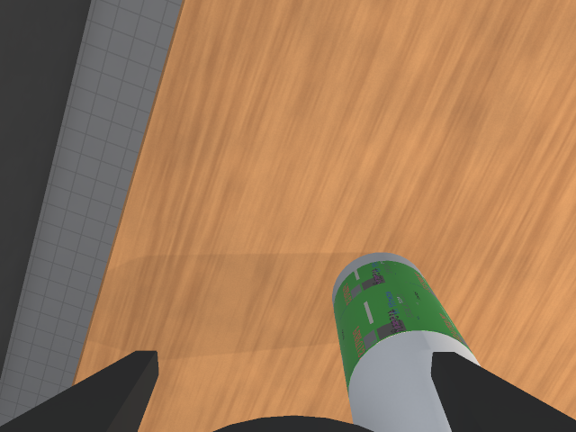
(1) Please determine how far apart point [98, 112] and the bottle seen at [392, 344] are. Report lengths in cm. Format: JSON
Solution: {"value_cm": 94.2}
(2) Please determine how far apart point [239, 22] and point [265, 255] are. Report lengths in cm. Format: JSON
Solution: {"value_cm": 13.9}
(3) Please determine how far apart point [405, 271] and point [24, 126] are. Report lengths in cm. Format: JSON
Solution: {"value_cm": 80.8}
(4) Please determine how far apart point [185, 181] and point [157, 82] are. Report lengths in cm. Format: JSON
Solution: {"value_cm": 75.7}
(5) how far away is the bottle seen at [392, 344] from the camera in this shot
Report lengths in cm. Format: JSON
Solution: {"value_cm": 21.3}
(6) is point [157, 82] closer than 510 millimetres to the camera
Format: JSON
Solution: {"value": false}
